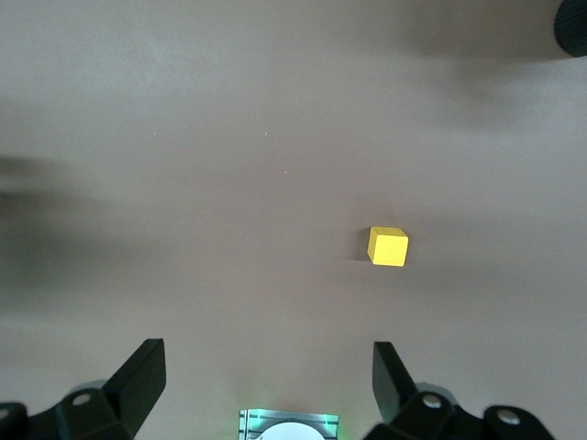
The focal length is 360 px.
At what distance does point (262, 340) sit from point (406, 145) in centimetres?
42.4

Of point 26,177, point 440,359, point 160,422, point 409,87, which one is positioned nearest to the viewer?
point 409,87

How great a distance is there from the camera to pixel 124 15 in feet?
1.676

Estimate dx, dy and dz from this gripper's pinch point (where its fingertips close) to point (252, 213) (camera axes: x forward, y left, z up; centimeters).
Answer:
(42.5, 6.0, 7.3)

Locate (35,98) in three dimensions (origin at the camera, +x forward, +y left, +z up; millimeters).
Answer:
(543, 403, 190)

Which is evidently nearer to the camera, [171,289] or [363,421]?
[171,289]

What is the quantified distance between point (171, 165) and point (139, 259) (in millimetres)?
178

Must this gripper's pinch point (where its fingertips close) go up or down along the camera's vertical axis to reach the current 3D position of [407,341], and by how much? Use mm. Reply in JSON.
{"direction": "down", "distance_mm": 161}

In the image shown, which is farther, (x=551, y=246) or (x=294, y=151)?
(x=551, y=246)

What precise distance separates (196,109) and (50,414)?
50.4 cm

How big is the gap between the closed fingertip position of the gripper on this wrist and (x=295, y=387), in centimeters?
57.8

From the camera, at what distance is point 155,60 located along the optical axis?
527 mm

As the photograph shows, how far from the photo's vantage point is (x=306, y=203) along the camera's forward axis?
22.96 inches

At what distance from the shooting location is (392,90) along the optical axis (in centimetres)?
53.5

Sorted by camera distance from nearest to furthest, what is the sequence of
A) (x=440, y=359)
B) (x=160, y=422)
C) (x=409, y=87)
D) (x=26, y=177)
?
(x=409, y=87), (x=26, y=177), (x=440, y=359), (x=160, y=422)

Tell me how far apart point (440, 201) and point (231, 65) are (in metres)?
0.392

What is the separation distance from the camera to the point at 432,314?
2.083 feet

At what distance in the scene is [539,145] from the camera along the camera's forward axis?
554 millimetres

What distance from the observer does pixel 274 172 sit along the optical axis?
57.1cm

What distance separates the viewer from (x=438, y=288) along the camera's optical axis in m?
0.621

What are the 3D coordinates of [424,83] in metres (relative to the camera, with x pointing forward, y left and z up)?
(0.532, -0.193, 0.207)

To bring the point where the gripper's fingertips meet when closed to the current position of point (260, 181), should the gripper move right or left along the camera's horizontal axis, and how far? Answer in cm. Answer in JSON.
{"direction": "left", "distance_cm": 4.7}

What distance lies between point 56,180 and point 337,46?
49.5 cm

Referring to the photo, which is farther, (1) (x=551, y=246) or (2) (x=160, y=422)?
(2) (x=160, y=422)

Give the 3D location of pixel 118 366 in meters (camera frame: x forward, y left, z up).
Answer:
(0.672, 0.338, -0.277)

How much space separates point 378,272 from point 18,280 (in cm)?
63.7

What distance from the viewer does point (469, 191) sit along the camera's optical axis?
57.5 cm
